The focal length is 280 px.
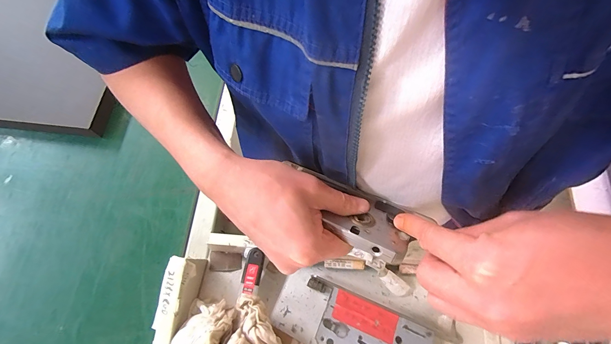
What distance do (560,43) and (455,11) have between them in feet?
0.176

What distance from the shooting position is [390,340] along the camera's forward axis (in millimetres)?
364

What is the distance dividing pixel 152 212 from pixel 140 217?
0.082 feet

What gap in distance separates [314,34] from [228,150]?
10.9 centimetres

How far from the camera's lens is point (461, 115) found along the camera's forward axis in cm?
18.1

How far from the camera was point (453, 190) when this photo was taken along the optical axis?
0.238m

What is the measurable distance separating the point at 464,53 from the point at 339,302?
0.337 m

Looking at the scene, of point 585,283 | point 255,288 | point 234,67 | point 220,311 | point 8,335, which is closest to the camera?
point 585,283

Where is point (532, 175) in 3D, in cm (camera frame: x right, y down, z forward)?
(18.8, 0.3, 23.4)

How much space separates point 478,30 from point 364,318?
354 millimetres

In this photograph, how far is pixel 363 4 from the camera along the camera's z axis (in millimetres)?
159

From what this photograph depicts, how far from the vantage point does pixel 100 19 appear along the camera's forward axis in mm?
227

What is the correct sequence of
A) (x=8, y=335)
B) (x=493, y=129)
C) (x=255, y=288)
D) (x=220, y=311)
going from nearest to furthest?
1. (x=493, y=129)
2. (x=220, y=311)
3. (x=255, y=288)
4. (x=8, y=335)

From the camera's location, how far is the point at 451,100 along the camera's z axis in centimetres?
18.0

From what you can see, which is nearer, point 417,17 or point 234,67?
point 417,17

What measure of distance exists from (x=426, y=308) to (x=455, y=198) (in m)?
0.242

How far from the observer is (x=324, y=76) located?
0.592 ft

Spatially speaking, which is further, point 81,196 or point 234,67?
point 81,196

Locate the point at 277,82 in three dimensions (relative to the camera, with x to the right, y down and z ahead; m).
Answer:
(-0.021, -0.066, 0.210)

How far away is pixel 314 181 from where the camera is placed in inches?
9.17

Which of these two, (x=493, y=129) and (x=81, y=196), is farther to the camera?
(x=81, y=196)

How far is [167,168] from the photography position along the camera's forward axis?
0.669 metres

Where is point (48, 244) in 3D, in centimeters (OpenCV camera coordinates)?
(-54.6, 15.4, 60.1)
